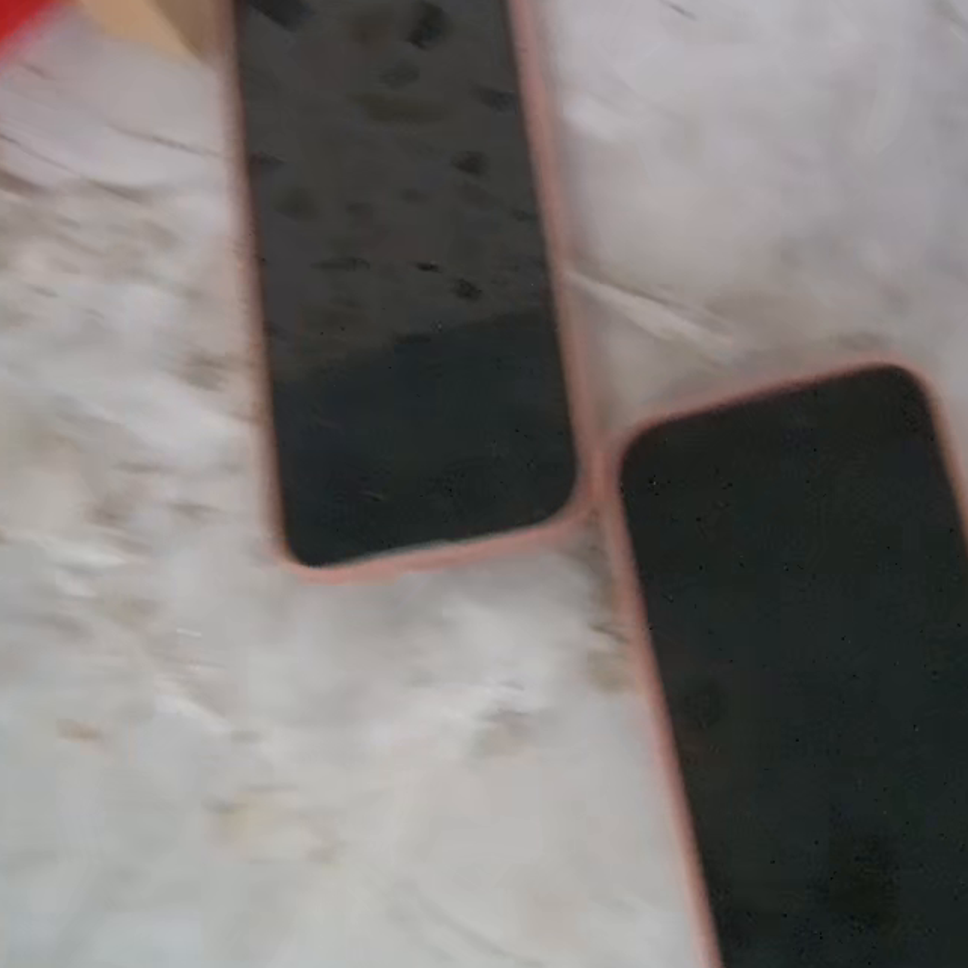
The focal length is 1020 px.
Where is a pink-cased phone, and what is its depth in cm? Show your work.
Position in the image: (550, 529)
Endpoints: (240, 256), (565, 214)
Apparent span = sqrt((565 - 240)^2 + (256 - 214)^2) = 328 px
True span: about 7.4 cm
Depth = focal length * true span / apparent span = 1020 * 7.4 / 328 = 23.0 cm
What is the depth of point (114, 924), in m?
0.214
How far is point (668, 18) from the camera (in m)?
0.247
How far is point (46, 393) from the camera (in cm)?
23.9
